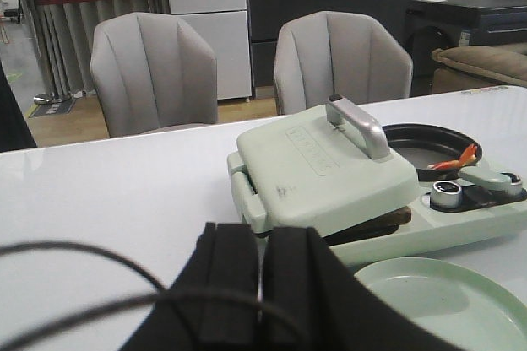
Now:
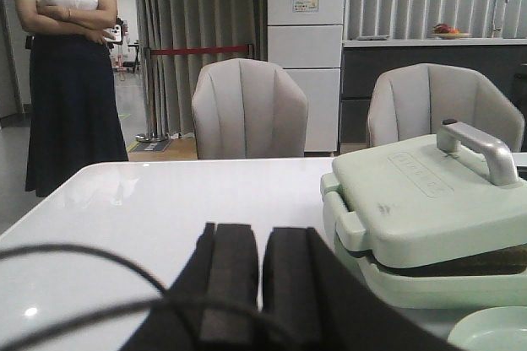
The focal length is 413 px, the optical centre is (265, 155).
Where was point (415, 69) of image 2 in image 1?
[314, 18]
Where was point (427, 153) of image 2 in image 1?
[319, 126]
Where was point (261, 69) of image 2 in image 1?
[162, 24]
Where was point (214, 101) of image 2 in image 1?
[116, 62]
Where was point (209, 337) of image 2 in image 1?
on the gripper
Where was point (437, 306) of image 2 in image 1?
hidden
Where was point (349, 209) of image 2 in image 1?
[254, 190]
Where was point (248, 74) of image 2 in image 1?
[149, 30]
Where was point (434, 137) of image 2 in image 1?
[324, 108]
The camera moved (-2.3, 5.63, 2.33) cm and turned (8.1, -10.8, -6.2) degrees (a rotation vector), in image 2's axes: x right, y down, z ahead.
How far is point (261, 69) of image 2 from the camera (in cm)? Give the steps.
In image 1: (162, 24)
Lens distortion: small
Without the rotation = (162, 24) rotated by (-8.1, 10.8, 6.2) degrees = (255, 83)
Disparity in y = 83 − 69 = 14 px
Pixels from centre = 83 − 155 = -72 px
Depth = (focal length × move down − pixels from centre × move ahead) ÷ disparity = (413 × 5.63 − (-72) × 2.33) ÷ 14 = (2325.19 − (-167.76)) ÷ 14 = 2492.95 ÷ 14 = 178.1 cm
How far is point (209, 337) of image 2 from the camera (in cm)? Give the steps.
In image 1: it moves with the camera, so can't triangulate
Depth by eye ≈ 7.2 cm
